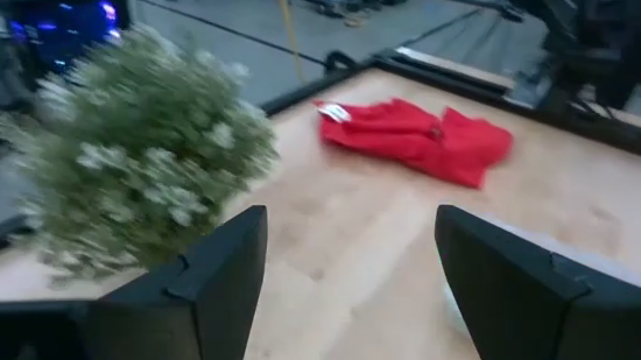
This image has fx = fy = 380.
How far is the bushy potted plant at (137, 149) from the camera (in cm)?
24.4
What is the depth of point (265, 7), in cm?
422.5
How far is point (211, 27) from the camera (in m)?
3.588
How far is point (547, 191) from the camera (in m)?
0.529
